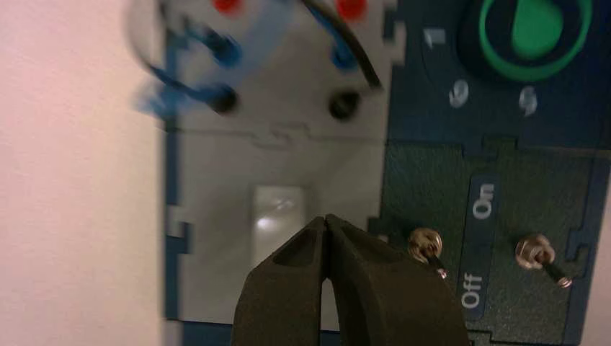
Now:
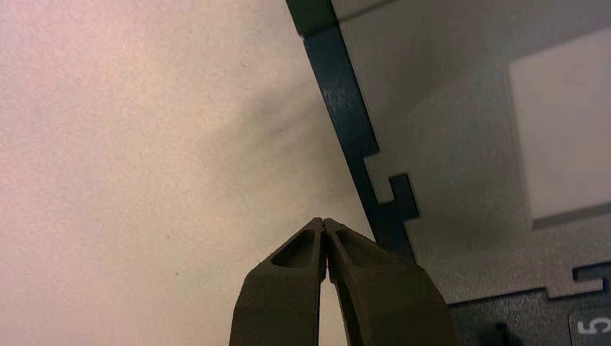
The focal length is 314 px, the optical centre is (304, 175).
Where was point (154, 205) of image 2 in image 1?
[116, 283]
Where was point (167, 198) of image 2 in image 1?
[127, 277]
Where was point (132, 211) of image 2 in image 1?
[97, 290]
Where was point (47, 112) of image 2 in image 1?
[42, 211]
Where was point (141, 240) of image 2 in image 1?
[101, 316]
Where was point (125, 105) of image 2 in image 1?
[103, 205]
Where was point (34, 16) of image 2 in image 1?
[49, 147]
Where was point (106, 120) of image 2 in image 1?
[86, 216]
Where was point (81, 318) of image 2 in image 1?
out of view
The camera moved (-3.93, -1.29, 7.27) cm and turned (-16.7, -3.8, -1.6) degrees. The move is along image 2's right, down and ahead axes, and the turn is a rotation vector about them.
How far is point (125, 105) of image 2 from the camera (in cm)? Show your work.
Same point in image 1: (103, 205)
Lens distortion: small
Without the rotation = (103, 205) rotated by (16.7, 3.8, 1.6) degrees = (129, 108)
Disparity in x = 129 - 125 = 4 px, too small to triangulate
Depth: about 18.0 cm
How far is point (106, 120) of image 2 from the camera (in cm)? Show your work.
Same point in image 1: (86, 216)
Lens distortion: small
Without the rotation = (86, 216) rotated by (16.7, 3.8, 1.6) degrees = (114, 118)
Disparity in x = 114 - 106 = 8 px, too small to triangulate
Depth: about 18.5 cm
